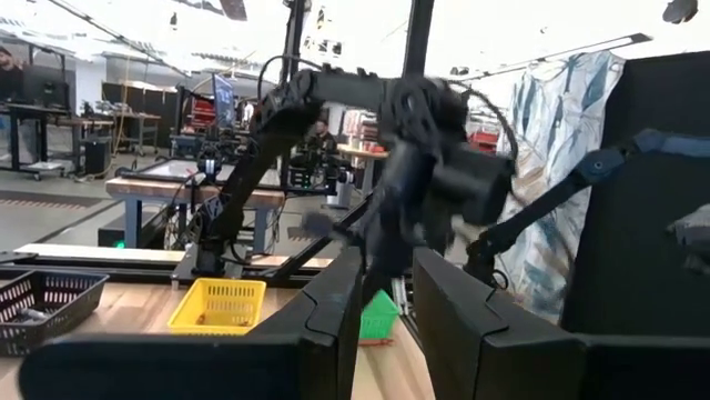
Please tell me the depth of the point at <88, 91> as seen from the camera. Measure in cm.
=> 455.5 cm from the camera.
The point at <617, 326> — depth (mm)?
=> About 1526 mm from the camera.
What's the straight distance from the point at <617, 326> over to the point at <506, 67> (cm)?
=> About 317.4 cm, straight-line.
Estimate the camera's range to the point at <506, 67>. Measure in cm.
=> About 392.1 cm.
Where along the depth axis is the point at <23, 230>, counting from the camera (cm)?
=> Around 301.5 cm.
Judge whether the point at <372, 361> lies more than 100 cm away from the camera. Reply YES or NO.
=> NO
